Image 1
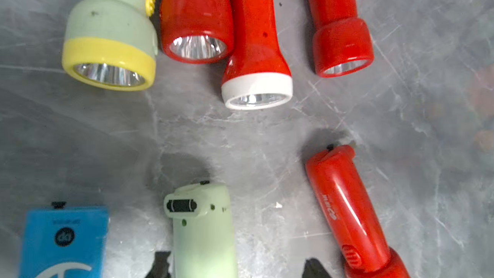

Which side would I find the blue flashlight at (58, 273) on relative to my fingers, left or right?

Left.

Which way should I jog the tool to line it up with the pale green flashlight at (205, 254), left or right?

Left.

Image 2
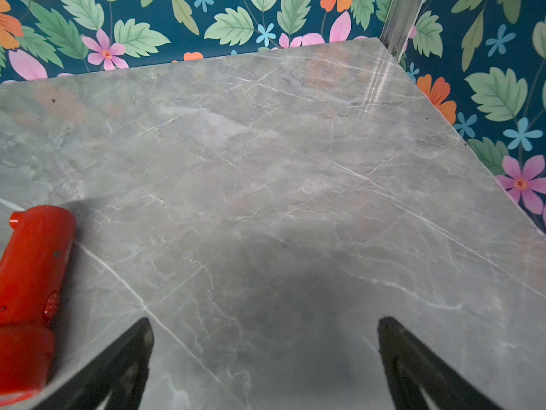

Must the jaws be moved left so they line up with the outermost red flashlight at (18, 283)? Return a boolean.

True

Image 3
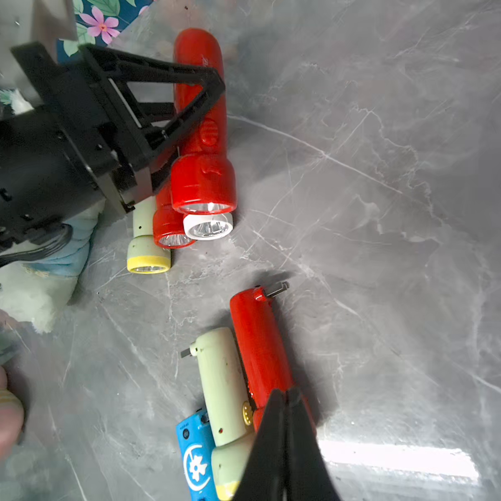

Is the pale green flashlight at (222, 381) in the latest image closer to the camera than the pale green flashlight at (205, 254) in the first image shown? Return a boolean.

False

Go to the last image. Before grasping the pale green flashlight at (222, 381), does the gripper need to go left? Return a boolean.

True

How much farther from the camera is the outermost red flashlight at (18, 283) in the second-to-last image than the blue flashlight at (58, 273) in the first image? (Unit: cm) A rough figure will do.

4 cm.

